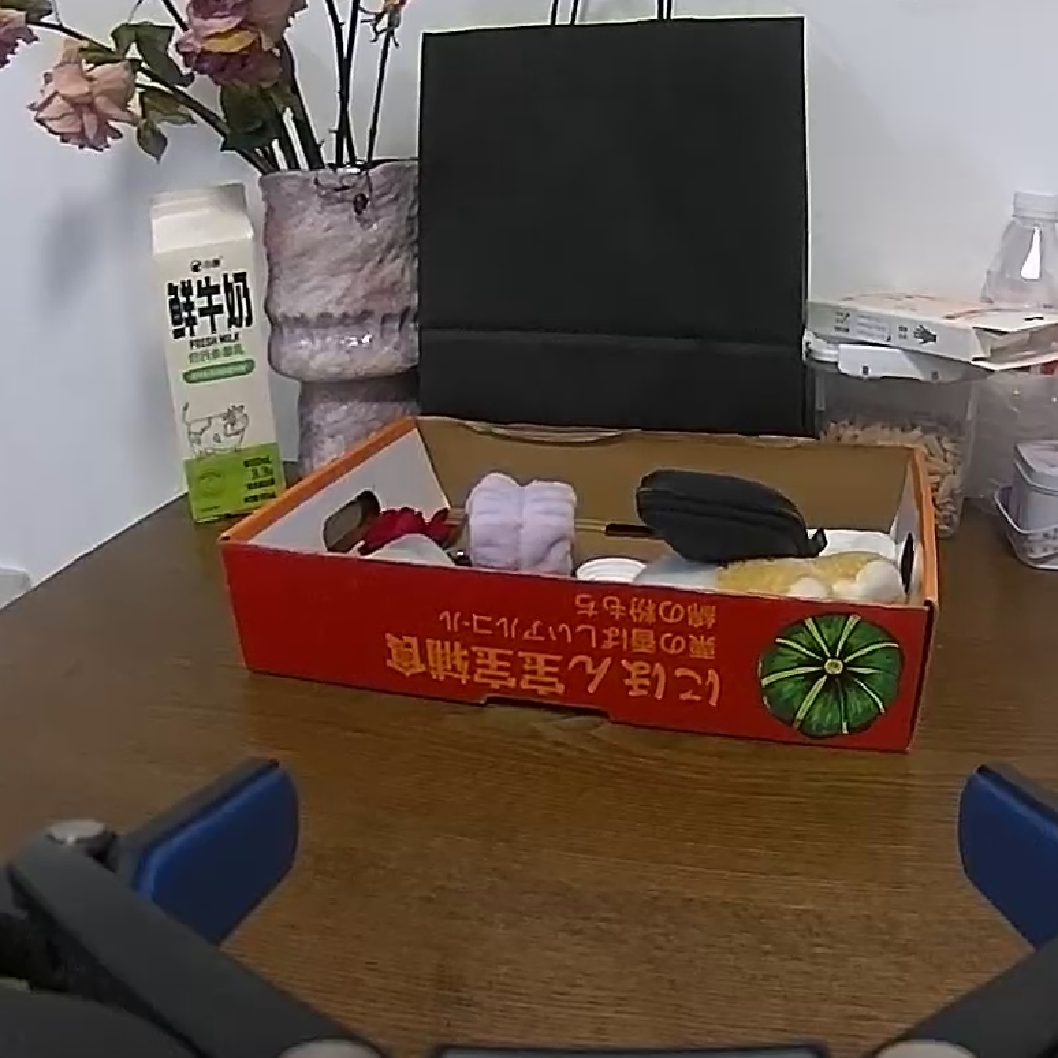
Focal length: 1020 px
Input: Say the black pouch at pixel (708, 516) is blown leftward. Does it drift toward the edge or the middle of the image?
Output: the middle
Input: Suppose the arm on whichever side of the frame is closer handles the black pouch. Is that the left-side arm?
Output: no
